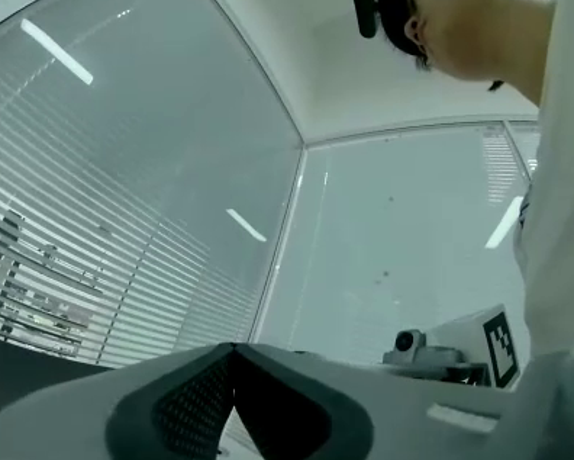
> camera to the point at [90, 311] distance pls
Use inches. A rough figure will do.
13
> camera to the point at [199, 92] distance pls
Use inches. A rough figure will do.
25
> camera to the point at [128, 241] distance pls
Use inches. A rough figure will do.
17
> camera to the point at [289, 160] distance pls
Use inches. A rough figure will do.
47
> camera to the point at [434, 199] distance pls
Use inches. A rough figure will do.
35
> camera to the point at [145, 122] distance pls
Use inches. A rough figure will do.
18
